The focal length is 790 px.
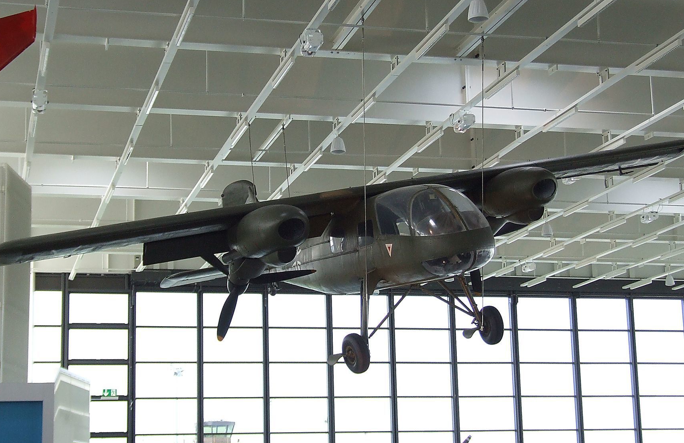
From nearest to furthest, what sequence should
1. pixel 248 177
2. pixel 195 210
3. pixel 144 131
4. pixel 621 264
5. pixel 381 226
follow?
pixel 381 226, pixel 144 131, pixel 248 177, pixel 195 210, pixel 621 264

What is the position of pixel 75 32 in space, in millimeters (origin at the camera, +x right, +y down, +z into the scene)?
(-2627, -1869, 7794)

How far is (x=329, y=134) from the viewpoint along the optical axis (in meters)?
11.4

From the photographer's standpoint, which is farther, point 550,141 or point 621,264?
point 621,264

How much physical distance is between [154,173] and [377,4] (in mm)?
6799

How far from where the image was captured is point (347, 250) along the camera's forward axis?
753 centimetres

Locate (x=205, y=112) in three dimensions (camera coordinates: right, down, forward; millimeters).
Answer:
(-1717, -1370, 9898)

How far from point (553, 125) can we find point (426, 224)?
4.45 meters

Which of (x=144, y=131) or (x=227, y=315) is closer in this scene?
(x=227, y=315)

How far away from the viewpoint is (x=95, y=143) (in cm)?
1112

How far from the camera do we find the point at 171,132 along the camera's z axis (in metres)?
11.5

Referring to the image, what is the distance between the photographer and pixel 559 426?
816 inches

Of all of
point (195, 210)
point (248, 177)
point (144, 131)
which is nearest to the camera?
point (144, 131)

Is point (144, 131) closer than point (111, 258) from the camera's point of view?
Yes

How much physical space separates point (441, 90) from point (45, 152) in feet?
18.2

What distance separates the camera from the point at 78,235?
697 cm

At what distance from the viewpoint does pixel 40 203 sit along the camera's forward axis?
1501cm

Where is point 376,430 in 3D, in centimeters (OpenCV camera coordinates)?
(86, 521, 1961)

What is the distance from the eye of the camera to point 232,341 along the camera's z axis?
19.1 m

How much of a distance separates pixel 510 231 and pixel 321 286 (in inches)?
84.0

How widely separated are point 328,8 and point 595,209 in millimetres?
8797

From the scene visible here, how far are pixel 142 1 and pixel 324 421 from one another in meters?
13.5

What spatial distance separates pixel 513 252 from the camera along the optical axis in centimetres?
1870
